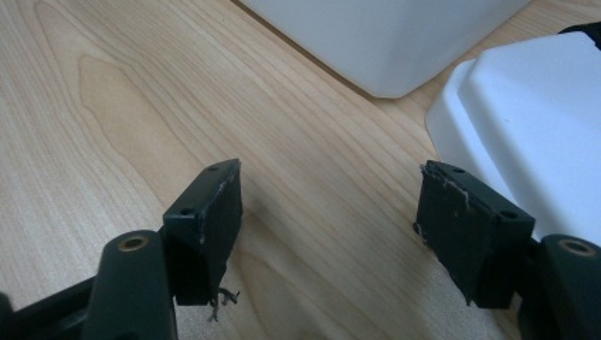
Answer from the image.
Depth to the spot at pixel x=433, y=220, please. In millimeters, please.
Approx. 84 millimeters

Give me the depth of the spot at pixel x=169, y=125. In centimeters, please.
Approx. 12.7 centimeters

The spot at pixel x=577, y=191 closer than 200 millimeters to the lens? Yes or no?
Yes

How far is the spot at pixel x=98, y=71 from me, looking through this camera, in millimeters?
Approx. 143 millimeters

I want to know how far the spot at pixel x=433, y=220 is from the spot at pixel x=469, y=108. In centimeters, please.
Approx. 4.5 centimeters

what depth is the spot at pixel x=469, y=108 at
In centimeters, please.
Approx. 10.4 centimeters

